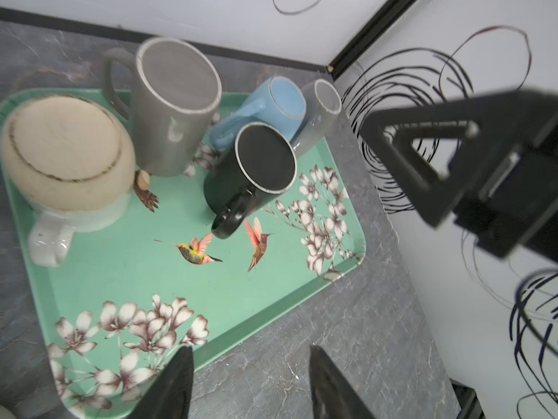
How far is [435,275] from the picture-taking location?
0.561 m

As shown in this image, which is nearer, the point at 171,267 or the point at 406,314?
the point at 171,267

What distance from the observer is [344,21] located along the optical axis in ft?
1.721

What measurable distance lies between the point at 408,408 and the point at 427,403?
0.181 feet

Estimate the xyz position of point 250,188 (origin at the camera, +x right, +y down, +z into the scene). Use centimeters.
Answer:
(-3.0, -2.0, 25.0)

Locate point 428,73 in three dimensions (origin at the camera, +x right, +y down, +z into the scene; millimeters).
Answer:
(284, -245, 519)

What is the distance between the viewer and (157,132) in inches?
8.66

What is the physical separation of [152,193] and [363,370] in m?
0.394

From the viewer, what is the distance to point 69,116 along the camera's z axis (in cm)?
16.8

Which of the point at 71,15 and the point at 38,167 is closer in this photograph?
the point at 38,167

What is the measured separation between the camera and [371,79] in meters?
0.598

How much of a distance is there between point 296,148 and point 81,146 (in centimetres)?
27.8

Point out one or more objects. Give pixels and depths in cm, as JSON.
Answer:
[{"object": "tray", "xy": [130, 267], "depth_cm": 24.1}]

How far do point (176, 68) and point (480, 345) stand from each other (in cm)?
68.3

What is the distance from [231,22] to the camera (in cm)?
41.7

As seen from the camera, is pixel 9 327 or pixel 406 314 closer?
pixel 9 327

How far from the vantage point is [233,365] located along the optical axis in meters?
0.279

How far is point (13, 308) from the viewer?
18.4 centimetres
